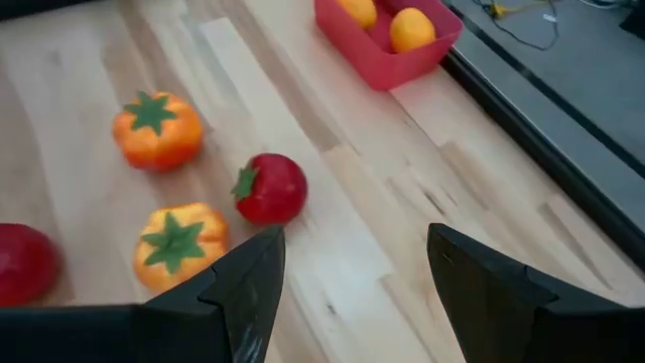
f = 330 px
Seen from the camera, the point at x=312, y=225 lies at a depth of 0.33 meters.
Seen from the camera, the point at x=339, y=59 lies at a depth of 0.45 meters.
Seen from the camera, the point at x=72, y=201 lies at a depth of 0.33 meters.
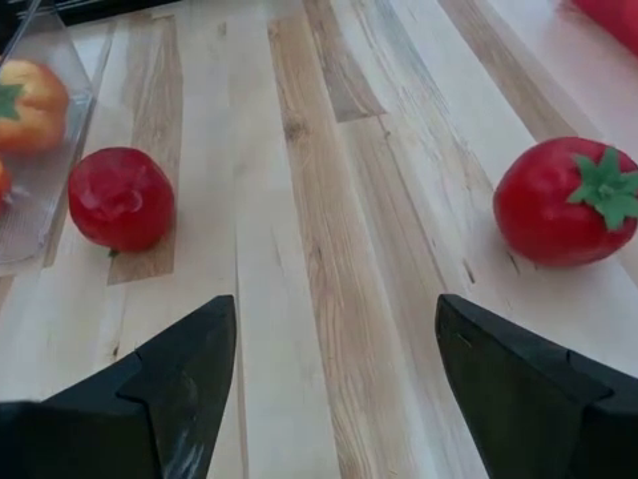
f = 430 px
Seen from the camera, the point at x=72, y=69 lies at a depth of 0.40 meters.
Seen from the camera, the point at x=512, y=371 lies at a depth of 0.08 meters.
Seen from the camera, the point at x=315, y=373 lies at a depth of 0.23 meters.
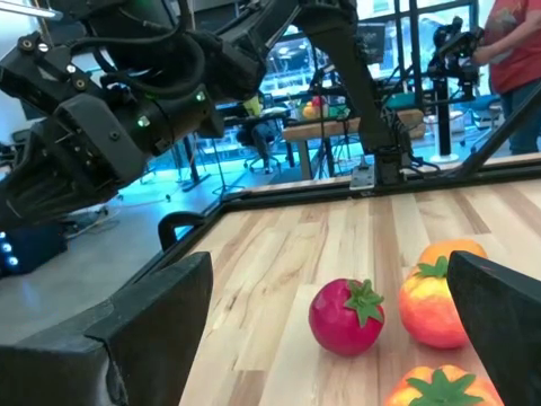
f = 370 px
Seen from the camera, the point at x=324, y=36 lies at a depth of 0.54 meters.
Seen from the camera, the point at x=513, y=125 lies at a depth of 0.64 meters.
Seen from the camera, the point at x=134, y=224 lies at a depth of 3.85 meters.
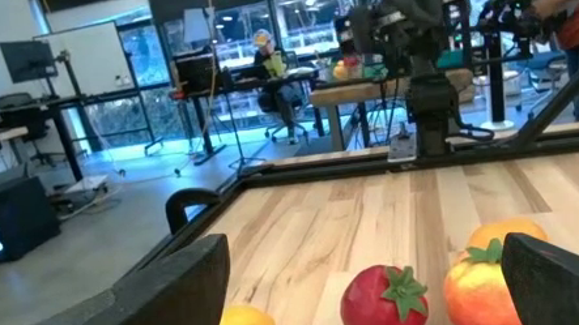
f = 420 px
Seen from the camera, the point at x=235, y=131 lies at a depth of 4.42 meters.
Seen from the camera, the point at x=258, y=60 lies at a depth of 4.05 meters.
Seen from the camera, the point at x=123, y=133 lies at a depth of 4.85 meters.
